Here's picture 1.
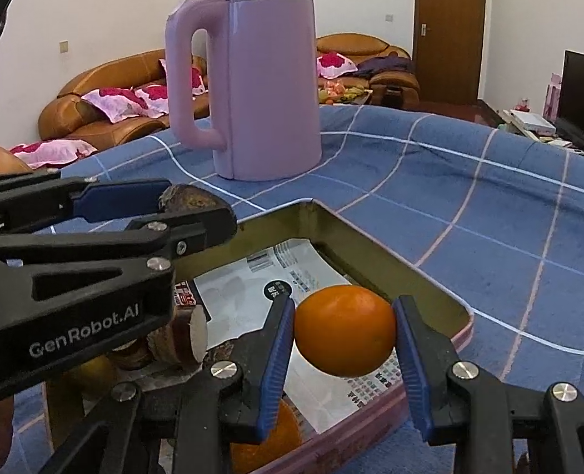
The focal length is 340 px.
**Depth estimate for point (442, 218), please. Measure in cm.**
29.0

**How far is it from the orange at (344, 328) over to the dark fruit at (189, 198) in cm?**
10.3

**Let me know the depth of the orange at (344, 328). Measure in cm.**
10.7

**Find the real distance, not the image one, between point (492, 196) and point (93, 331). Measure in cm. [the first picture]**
33.0

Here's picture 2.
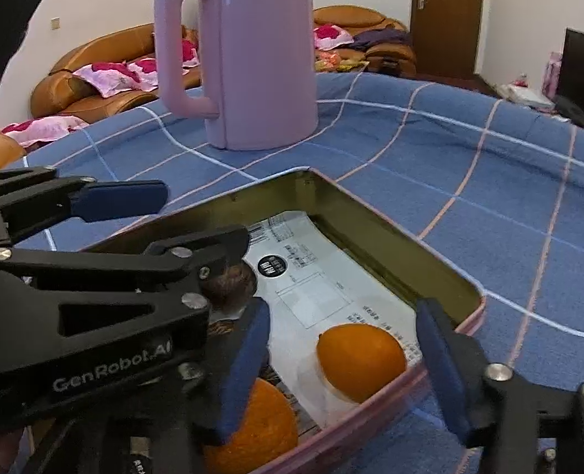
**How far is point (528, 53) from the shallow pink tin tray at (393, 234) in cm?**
309.6

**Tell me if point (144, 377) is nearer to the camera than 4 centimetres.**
no

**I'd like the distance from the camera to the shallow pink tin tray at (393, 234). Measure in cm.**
17.4

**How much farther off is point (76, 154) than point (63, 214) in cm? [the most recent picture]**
20.9

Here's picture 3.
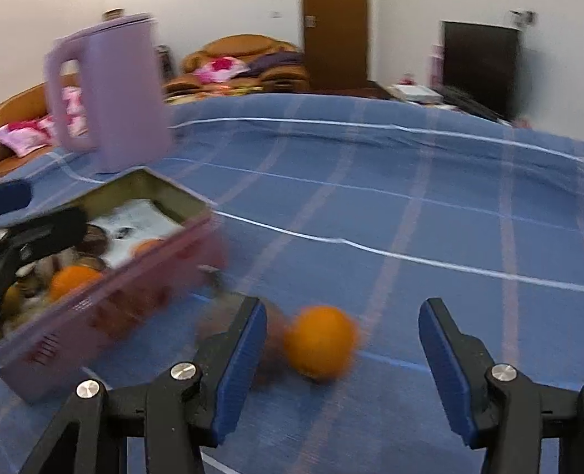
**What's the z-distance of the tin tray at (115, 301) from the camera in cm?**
19.2

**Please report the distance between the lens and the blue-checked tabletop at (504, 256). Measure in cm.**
23.1

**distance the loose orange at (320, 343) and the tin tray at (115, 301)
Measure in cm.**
12.9

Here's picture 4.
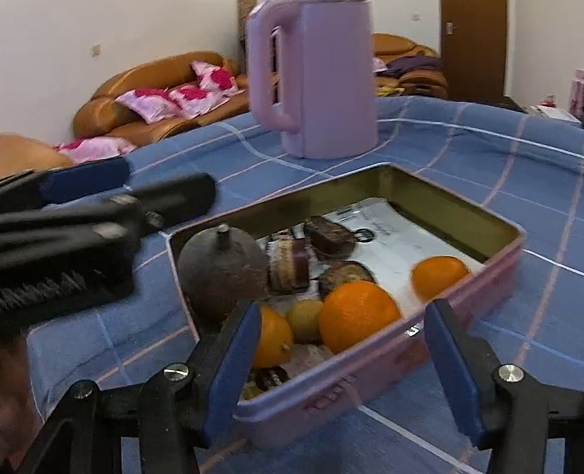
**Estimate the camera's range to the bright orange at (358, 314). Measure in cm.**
16.0

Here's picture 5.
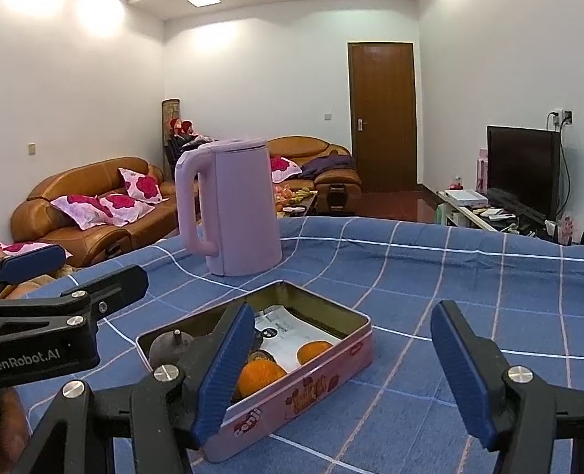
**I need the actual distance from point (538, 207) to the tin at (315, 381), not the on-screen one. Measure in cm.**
170.7

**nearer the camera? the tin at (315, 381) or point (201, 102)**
tin at (315, 381)

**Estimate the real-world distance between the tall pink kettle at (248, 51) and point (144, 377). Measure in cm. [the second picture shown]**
31.3

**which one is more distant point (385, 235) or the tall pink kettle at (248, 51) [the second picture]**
tall pink kettle at (248, 51)

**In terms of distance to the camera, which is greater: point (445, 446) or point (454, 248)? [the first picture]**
point (454, 248)

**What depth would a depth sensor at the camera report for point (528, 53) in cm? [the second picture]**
206.1

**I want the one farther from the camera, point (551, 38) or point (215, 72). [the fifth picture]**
point (215, 72)

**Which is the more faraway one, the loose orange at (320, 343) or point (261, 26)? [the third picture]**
point (261, 26)

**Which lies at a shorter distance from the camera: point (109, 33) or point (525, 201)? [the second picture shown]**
point (525, 201)

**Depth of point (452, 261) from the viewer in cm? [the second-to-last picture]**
19.3

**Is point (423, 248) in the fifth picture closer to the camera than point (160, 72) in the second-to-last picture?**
yes

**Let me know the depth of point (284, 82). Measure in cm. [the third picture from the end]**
309.7

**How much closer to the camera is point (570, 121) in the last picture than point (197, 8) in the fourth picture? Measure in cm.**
190.1

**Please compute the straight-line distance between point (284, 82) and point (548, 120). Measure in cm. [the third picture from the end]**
252.5

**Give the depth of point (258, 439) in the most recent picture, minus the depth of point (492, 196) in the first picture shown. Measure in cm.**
-4.4

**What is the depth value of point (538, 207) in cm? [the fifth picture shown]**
141.7

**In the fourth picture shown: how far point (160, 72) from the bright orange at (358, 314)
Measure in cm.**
305.9

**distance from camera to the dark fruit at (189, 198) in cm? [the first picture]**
16.7

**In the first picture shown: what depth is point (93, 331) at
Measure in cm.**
7.0

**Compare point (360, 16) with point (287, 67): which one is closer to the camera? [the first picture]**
point (287, 67)

